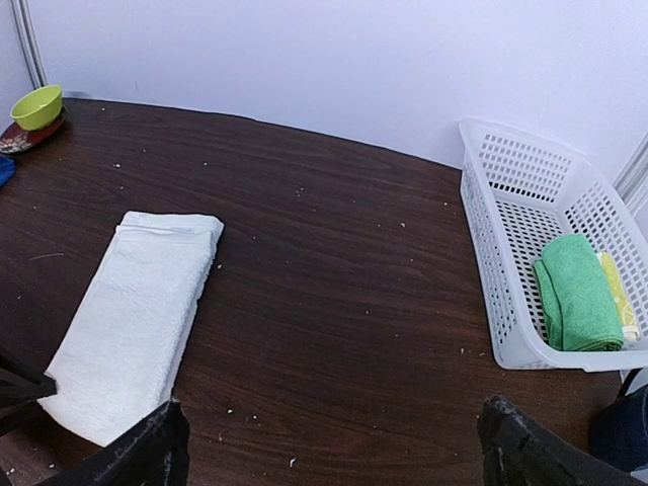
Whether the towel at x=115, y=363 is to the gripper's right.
Nope.
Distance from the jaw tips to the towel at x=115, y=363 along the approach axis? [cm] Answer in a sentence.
Counting only the direction the gripper points, the towel at x=115, y=363 is ahead of the jaw tips by 12cm.
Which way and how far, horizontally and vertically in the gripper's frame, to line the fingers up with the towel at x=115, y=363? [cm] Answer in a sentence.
The in-plane displacement from the gripper axis to the towel at x=115, y=363 amounts to 19cm to the left and 11cm down.
